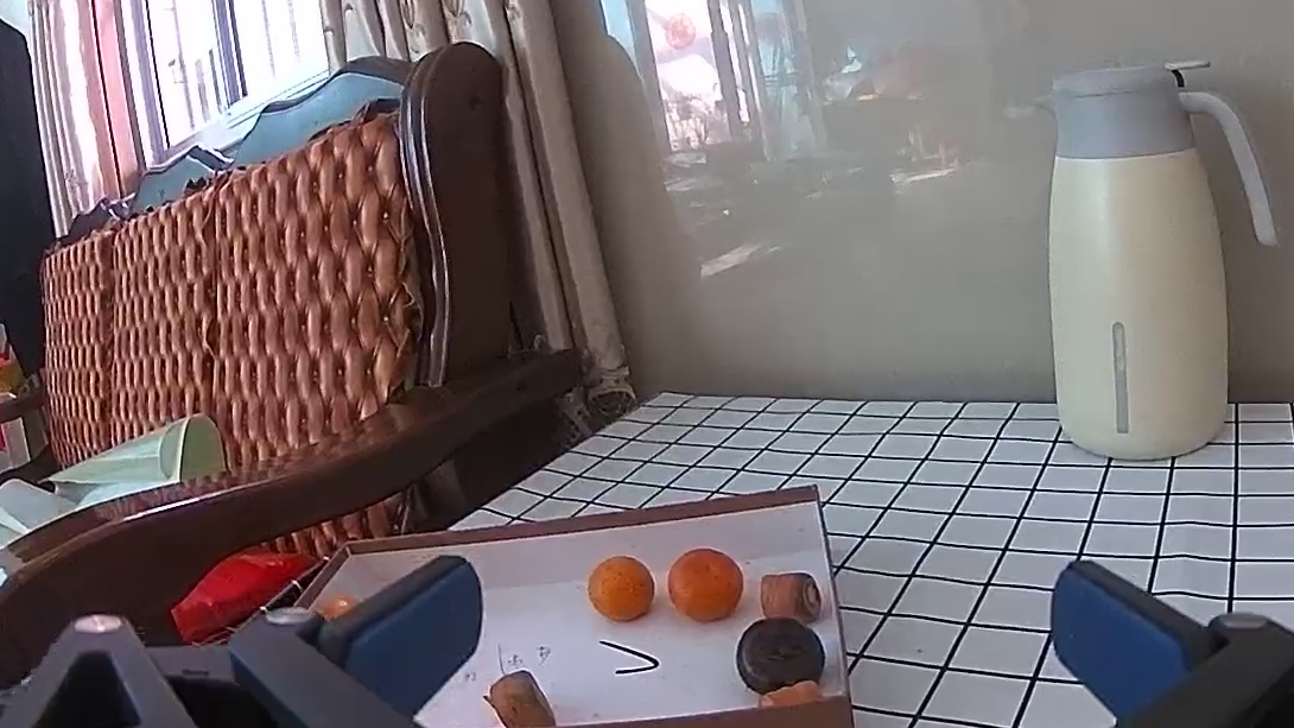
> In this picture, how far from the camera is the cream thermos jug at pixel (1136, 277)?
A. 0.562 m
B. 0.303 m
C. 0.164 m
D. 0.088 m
A
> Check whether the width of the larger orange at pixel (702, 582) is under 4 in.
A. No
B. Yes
B
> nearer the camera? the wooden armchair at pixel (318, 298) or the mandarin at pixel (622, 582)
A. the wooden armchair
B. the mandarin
B
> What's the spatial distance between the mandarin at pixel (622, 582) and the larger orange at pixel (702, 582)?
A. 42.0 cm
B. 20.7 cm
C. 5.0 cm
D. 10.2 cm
C
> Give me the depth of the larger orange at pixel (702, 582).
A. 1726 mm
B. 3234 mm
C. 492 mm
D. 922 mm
C
